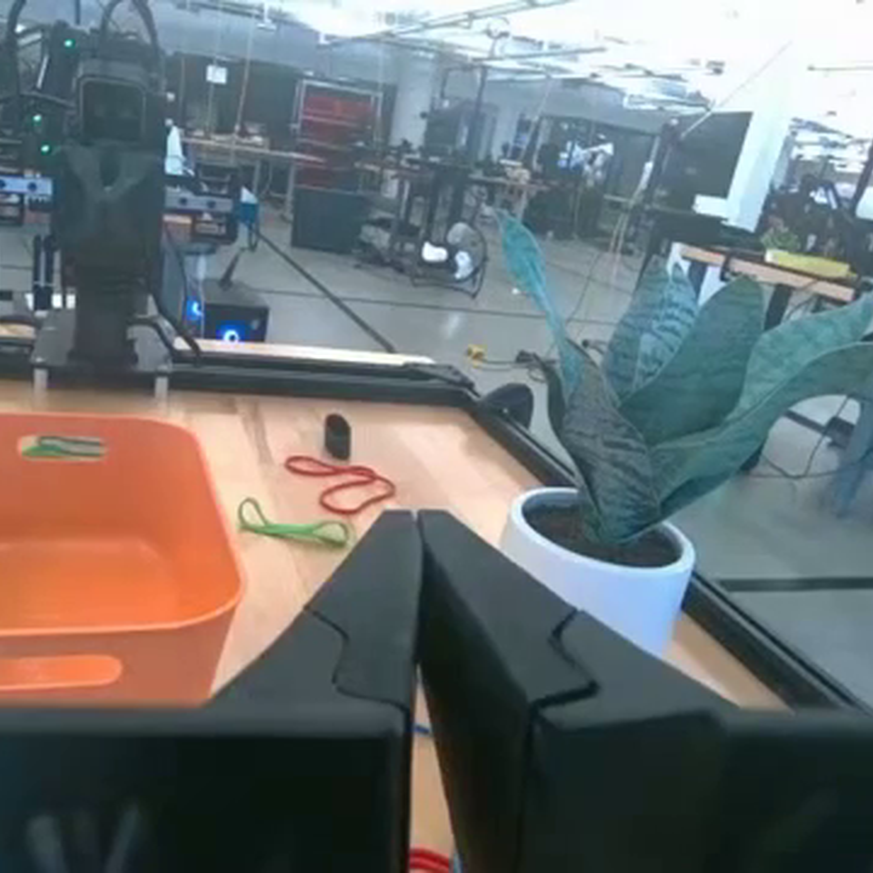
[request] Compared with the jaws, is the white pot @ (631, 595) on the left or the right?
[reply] Right.
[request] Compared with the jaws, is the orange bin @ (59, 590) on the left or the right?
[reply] Left.
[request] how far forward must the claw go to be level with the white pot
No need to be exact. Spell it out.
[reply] Twenty-four centimetres.
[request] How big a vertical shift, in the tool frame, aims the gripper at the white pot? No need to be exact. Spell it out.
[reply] Down: fifteen centimetres.
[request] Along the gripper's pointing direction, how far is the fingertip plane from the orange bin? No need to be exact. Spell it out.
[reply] Twenty-seven centimetres.
